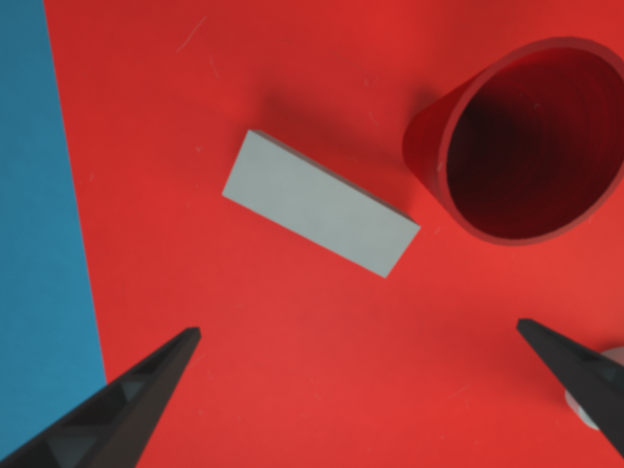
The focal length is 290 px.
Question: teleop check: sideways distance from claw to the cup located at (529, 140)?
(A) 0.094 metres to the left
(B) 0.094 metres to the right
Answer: B

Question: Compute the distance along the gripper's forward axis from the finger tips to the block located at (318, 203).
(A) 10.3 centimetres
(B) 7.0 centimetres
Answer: A

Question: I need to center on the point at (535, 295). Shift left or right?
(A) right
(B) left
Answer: A

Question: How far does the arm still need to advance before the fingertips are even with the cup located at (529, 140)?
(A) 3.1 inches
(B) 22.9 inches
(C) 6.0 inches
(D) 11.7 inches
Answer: A

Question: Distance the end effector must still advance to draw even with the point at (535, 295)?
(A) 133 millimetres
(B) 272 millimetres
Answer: A

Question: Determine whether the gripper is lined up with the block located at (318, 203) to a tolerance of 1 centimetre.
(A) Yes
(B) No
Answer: B

